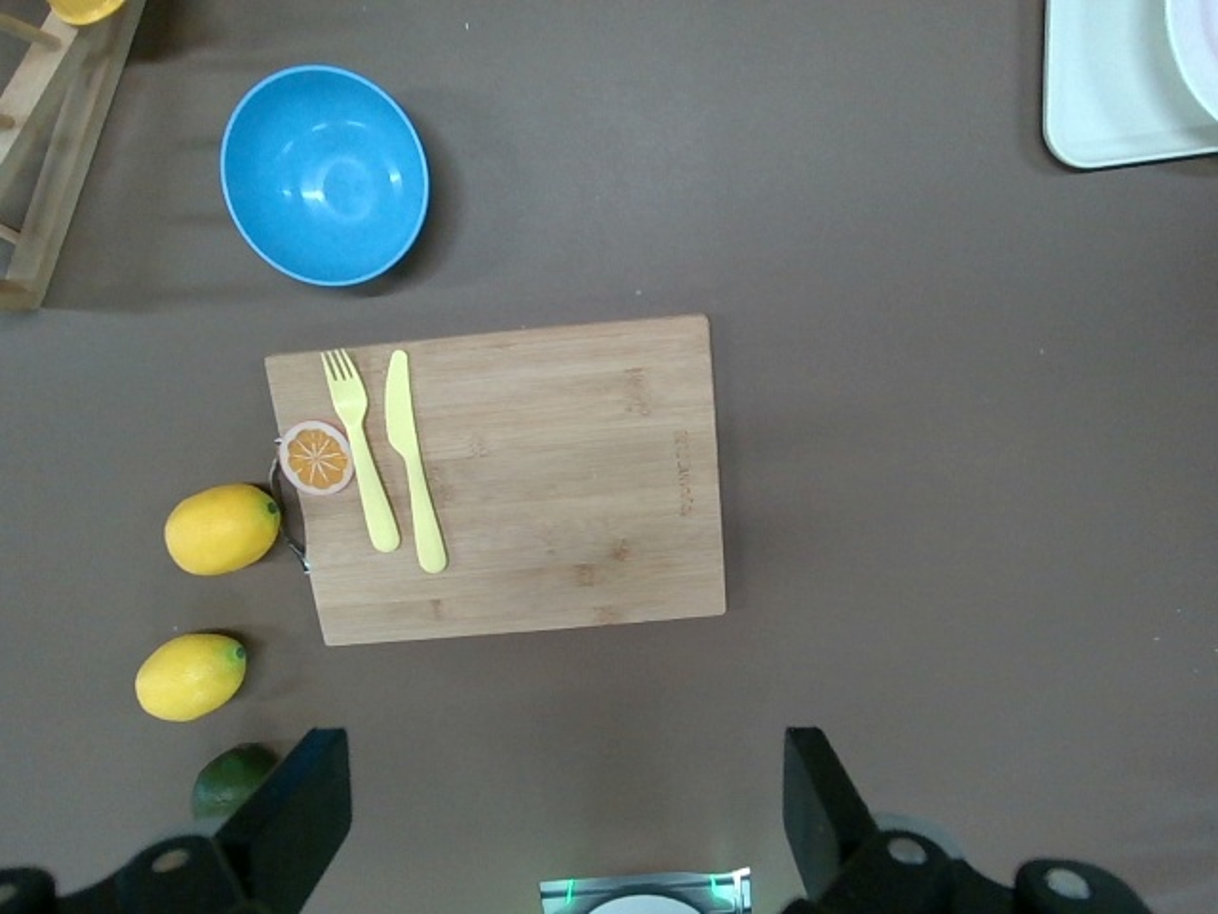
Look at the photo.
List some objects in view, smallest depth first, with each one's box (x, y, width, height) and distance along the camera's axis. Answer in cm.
- wooden rack: [0, 0, 145, 310]; 48.6 cm
- white tray: [1043, 0, 175, 169]; 50.6 cm
- blue bowl: [221, 65, 209, 221]; 51.2 cm
- yellow lemon: [164, 484, 118, 91]; 53.5 cm
- yellow fork: [322, 350, 78, 202]; 54.4 cm
- orange slice: [278, 421, 76, 74]; 55.6 cm
- wooden cutting board: [266, 316, 459, 330]; 56.3 cm
- yellow lemon: [135, 634, 111, 88]; 56.7 cm
- yellow knife: [384, 350, 63, 223]; 57.4 cm
- green avocado: [192, 743, 86, 78]; 59.8 cm

